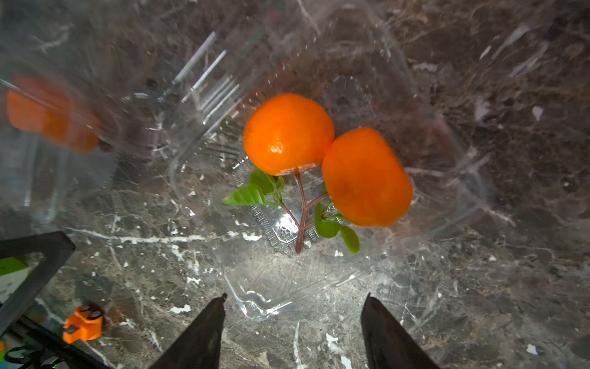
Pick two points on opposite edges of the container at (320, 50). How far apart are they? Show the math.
Real size ~ 23.9 cm
Edge pixels: (236, 17), (375, 263)
Apparent size = sqrt((375 - 236)**2 + (263 - 17)**2) = 283 px
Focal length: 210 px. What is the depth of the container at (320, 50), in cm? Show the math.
Distance = focal length * real size / apparent size = 210 * 23.9 / 283 = 17.7 cm
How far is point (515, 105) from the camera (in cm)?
14.0
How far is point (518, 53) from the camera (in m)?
0.137
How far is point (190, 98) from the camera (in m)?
0.212
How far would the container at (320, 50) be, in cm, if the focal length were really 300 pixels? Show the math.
Distance = focal length * real size / apparent size = 300 * 23.9 / 283 = 25.3 cm
